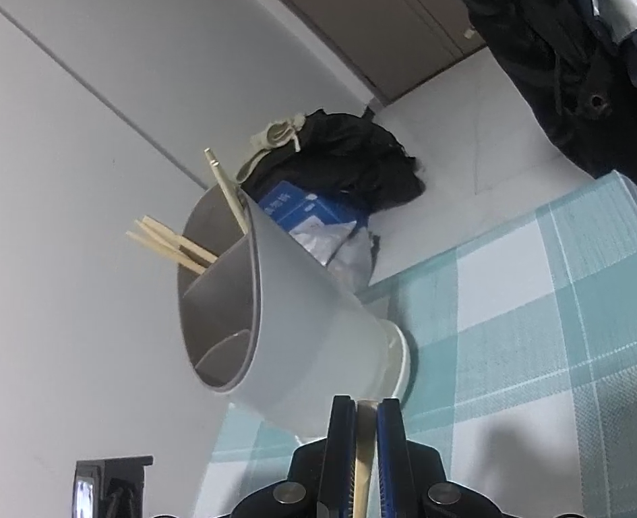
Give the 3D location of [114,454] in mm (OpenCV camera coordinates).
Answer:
(-557, 494, 920)

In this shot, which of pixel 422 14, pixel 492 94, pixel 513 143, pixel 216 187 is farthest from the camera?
pixel 422 14

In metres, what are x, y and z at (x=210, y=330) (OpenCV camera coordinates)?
(-0.078, 0.049, 0.288)

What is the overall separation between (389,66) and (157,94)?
58.51 inches

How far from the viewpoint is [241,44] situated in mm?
1916

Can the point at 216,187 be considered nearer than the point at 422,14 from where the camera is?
Yes

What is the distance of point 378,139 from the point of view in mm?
1337

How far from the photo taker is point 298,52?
225.2 cm

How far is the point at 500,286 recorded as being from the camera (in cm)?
26.4

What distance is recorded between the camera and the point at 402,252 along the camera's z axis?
1234 millimetres

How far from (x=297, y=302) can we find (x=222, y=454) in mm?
255

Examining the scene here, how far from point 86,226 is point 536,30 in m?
1.20

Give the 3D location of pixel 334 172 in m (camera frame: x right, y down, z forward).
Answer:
(0.047, -0.281, 1.329)

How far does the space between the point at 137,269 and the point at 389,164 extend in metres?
0.87

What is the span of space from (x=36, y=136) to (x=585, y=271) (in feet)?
4.63

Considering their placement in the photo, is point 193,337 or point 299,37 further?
point 299,37

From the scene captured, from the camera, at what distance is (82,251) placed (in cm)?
106.9

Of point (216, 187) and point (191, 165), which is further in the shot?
point (191, 165)

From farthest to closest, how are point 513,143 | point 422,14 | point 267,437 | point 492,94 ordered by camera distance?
point 422,14, point 492,94, point 513,143, point 267,437

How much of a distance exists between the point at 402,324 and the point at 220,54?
73.50 inches

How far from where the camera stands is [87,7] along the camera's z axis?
132.5 centimetres

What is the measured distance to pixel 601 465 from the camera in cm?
13.6

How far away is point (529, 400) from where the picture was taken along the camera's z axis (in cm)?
19.1
